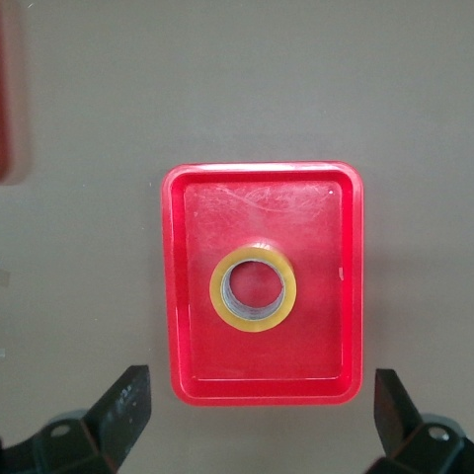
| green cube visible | Nope |
| tape pixel | (254, 324) |
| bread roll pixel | Not in frame |
| tray (x, y) | (318, 346) |
